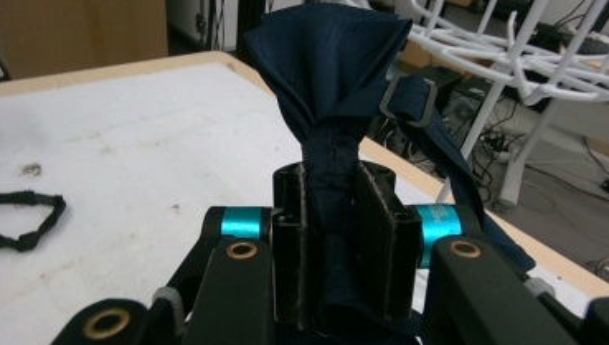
distance from the spot at pixel (96, 190) to the spot at pixel (33, 169) (cm):
7.5
depth of the spot at pixel (33, 169) (cm):
35.7
lens-to-spot at pixel (51, 210) distance (cm):
31.6
the spot at pixel (96, 190) depth estimate (cm):
34.7
